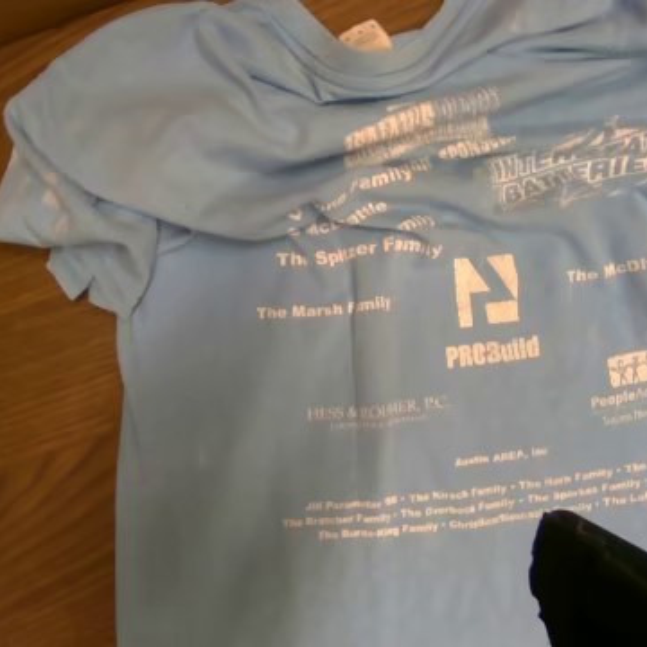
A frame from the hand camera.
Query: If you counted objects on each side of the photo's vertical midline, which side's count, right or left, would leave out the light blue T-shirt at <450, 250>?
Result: left
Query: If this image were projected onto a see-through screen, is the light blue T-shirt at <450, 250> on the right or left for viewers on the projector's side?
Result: right
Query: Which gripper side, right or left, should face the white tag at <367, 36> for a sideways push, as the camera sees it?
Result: right
